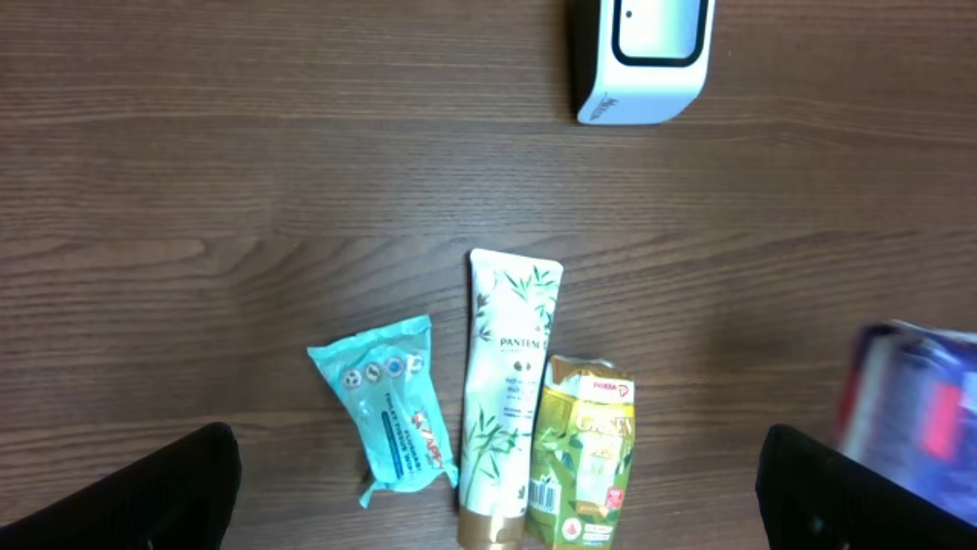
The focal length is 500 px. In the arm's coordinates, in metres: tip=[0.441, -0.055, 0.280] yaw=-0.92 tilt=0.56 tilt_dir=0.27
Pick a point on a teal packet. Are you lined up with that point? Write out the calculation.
Teal packet: pixel (374, 365)
Going straight down, the gripper lands at: (404, 344)
Gap right in the image ≈ -0.020 m
Gap up in the image ≈ -0.014 m
Image right, in the arm's axes = (cos(yaw), sin(yaw)) = (cos(-0.92), sin(-0.92)) = (0.606, -0.796)
Image up, in the arm's axes = (-sin(yaw), cos(yaw)) = (0.796, 0.606)
Move = gap right * image right + gap up * image up = -0.020 * (0.606, -0.796) + (-0.014) * (0.796, 0.606) = (-0.023, 0.007) m
Target = tip + move = (0.441, -0.055) + (-0.023, 0.007) = (0.418, -0.048) m
Distance to move = sqrt((-0.023)^2 + 0.007^2) = 0.024 m
Lined up (within 0.02 m)? 0.024 >= 0.02, so no
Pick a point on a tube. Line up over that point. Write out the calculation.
Tube: pixel (513, 280)
Going straight down, the gripper lands at: (404, 344)
Gap right in the image ≈ 0.081 m
Gap up in the image ≈ 0.048 m
Image right, in the arm's axes = (cos(yaw), sin(yaw)) = (cos(-0.92), sin(-0.92)) = (0.606, -0.796)
Image up, in the arm's axes = (-sin(yaw), cos(yaw)) = (0.796, 0.606)
Move = gap right * image right + gap up * image up = 0.081 * (0.606, -0.796) + 0.048 * (0.796, 0.606) = (0.087, -0.035) m
Target = tip + move = (0.441, -0.055) + (0.087, -0.035) = (0.528, -0.090) m
Distance to move = sqrt(0.087^2 + (-0.035)^2) = 0.094 m
Lined up already (within 0.02 m)? 0.094 >= 0.02, so no
